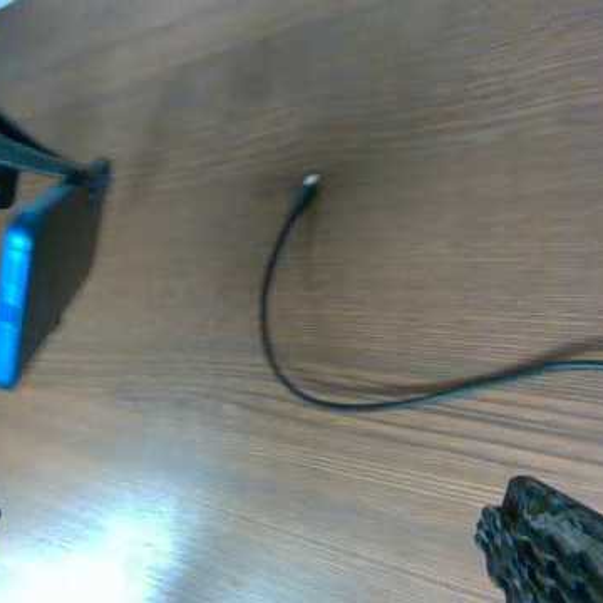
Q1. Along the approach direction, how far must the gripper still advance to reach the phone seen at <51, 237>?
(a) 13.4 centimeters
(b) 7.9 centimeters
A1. (a)

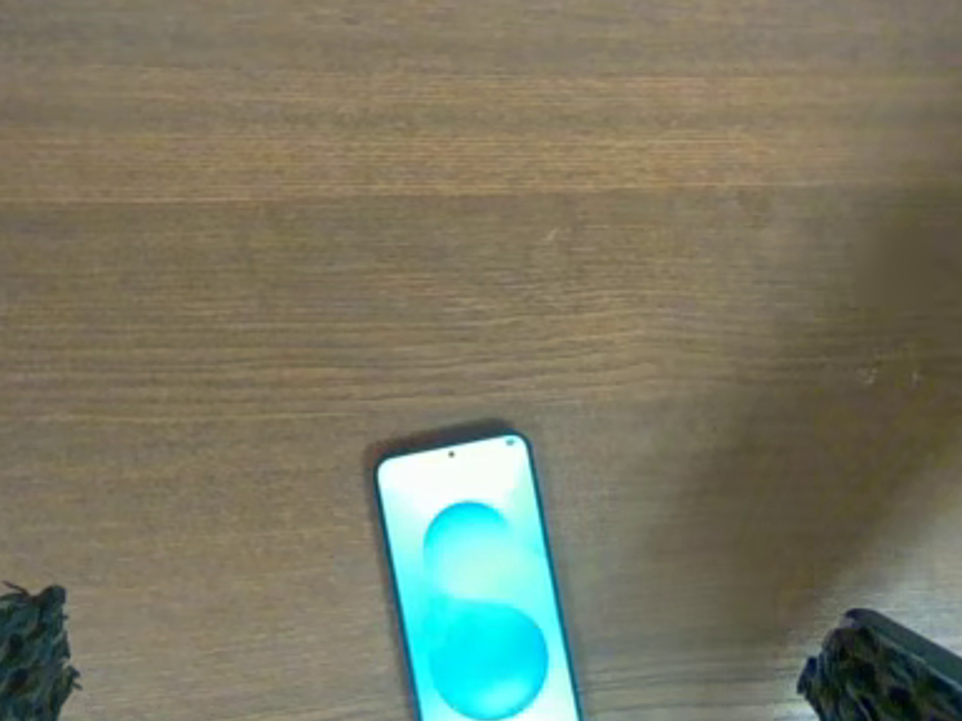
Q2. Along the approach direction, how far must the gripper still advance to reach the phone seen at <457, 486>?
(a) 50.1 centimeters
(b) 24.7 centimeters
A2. (b)

